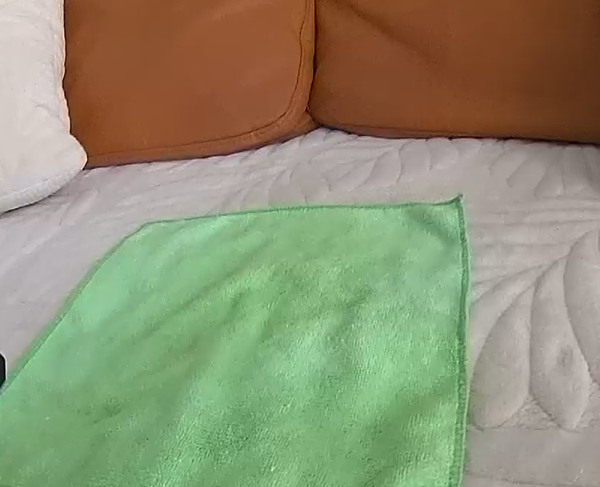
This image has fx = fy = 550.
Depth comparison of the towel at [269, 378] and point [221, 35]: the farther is point [221, 35].
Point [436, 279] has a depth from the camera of 12 inches.
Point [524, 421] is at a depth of 8 inches.
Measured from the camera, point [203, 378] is 10 inches away.
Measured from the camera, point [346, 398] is 9 inches away.
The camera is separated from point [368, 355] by 10 inches.
